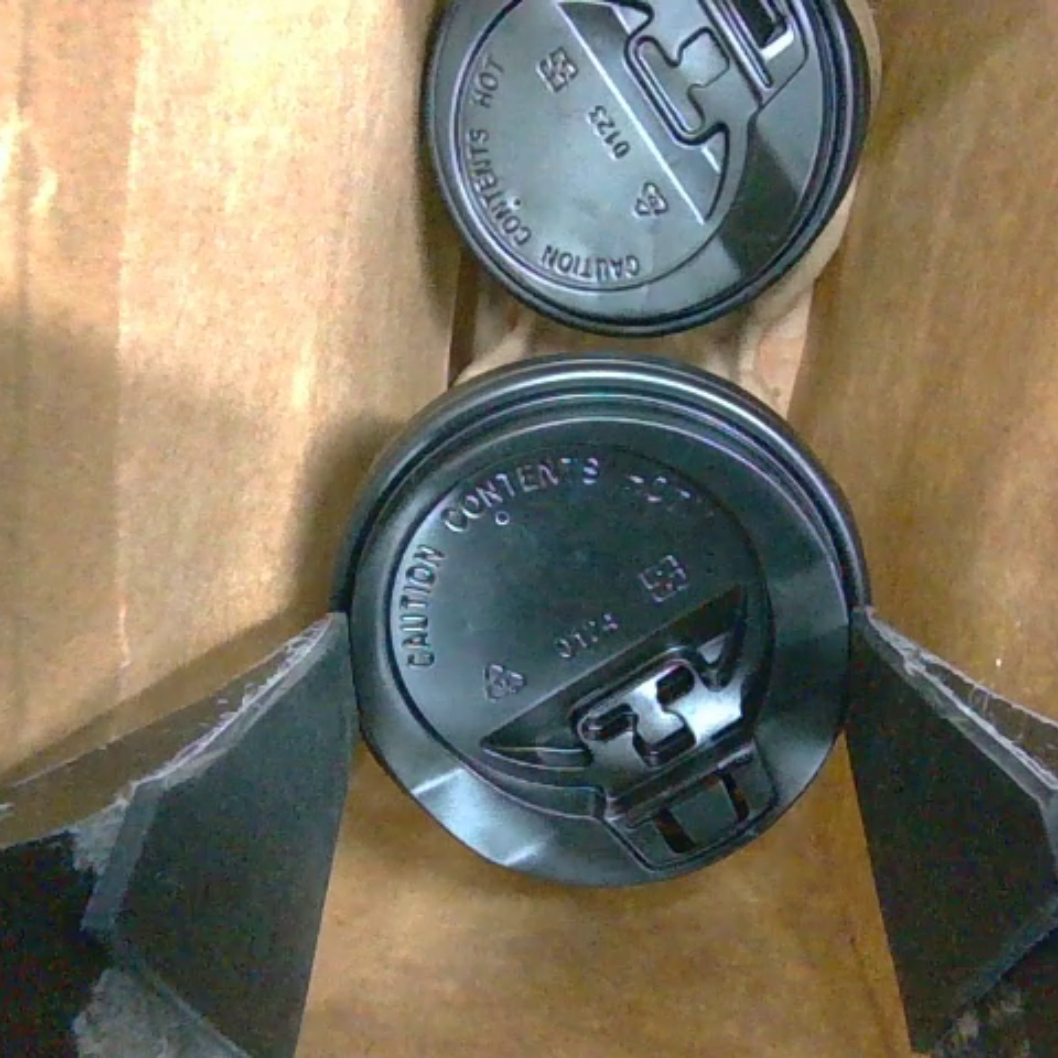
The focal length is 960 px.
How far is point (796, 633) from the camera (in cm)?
14.4
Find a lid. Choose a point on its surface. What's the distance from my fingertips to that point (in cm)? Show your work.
Where the fingertips would meet: pixel (602, 639), depth ≈ 15.0 cm
Lid: pixel (646, 126), depth ≈ 17.2 cm
Ahead = object depth − fingertip depth = 17.2 − 15.0 = 2.2 cm
Right of the fingertips ≈ 0.8 cm
Down from the fingertips ≈ -9.0 cm
Distance = √(ahead² + right² + down²) = √(2.2² + 0.8² + (-9.0)²) = 9.3 cm
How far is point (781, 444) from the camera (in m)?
0.141
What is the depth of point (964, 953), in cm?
9.6
